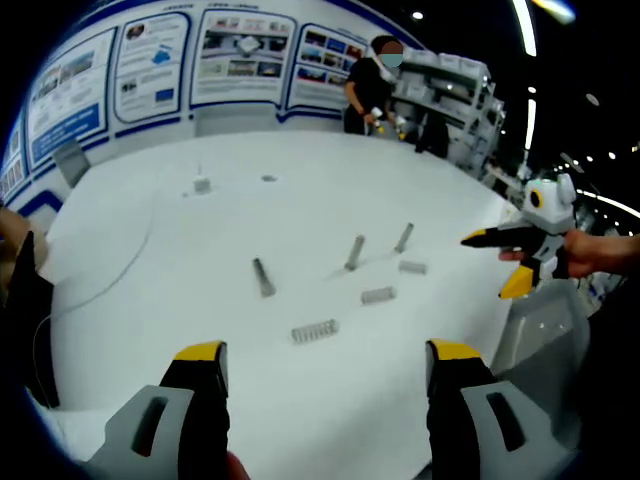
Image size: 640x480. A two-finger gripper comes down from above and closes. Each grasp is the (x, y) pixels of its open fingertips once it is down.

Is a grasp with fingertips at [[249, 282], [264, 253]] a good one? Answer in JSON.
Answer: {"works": false, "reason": "slips"}

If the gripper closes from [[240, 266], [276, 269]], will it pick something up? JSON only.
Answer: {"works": true}

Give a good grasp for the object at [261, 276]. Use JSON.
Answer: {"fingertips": [[249, 276], [272, 270]]}

